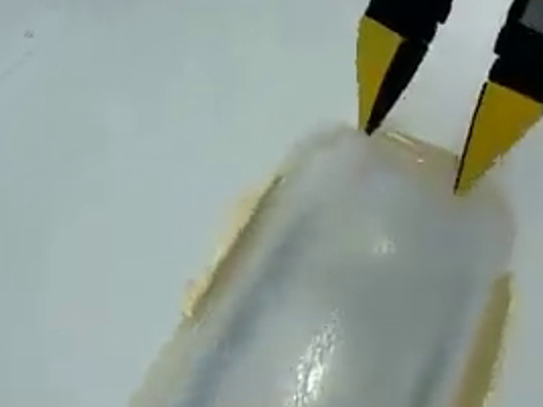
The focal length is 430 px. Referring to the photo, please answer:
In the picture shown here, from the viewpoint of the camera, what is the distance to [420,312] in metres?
0.22

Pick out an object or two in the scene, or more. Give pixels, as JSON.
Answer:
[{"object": "clear plastic container", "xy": [337, 339]}]

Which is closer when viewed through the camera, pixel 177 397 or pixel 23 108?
pixel 177 397

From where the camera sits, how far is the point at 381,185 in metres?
0.27

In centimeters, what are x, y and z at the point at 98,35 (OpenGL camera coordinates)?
(-17.3, 16.8, -38.0)

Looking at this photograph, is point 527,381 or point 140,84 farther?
point 140,84

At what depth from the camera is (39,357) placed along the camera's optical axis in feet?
0.68

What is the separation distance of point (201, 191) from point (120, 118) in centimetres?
10.0

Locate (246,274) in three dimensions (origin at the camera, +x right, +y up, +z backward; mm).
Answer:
(-14, -39, -236)

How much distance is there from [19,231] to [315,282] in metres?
0.20

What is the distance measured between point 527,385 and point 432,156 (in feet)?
0.54

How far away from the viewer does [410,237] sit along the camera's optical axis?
24.7cm

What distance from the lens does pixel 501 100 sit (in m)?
0.13

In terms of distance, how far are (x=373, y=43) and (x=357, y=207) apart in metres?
0.12

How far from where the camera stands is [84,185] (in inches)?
10.81

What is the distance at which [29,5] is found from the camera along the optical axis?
44.4cm

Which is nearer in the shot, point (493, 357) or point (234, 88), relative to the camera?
point (493, 357)

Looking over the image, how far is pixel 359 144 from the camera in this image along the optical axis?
0.29 meters
